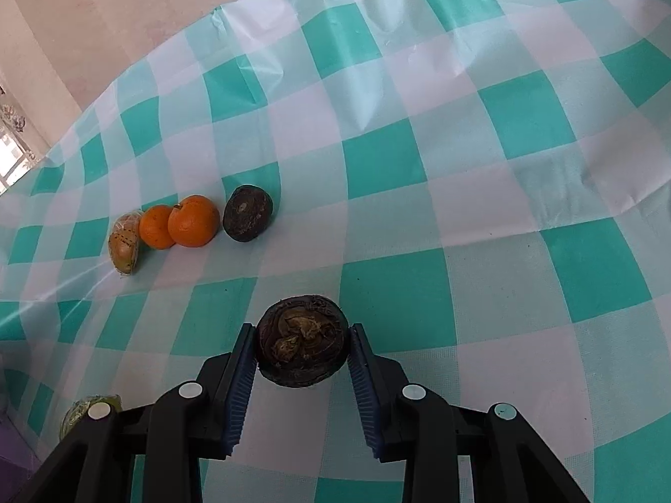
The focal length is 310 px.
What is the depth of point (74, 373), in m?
0.220
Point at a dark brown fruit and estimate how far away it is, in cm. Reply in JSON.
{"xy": [301, 347], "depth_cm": 10.8}
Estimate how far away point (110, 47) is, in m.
0.616
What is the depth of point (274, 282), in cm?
19.0
